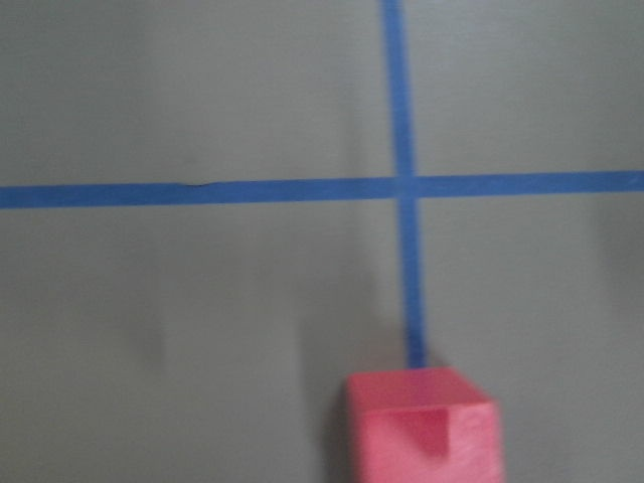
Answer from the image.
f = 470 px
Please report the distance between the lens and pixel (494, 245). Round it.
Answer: 21 cm
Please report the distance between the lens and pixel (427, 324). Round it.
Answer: 21 cm
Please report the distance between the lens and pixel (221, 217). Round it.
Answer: 21 cm
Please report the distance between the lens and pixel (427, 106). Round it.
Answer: 21 cm
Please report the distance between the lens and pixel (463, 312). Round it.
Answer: 21 cm
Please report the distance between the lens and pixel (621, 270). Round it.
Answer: 21 cm
